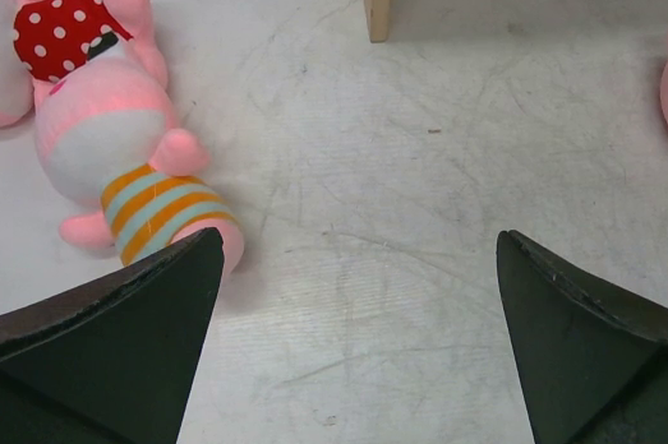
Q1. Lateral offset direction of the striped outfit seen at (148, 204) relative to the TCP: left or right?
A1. Left

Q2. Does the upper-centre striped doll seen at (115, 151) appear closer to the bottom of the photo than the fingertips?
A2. No

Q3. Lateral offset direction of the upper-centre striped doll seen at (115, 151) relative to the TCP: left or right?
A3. Left

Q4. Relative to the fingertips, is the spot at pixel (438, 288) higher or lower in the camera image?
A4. Lower

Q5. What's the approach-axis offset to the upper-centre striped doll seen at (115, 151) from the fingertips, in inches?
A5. Roughly 5.1 inches

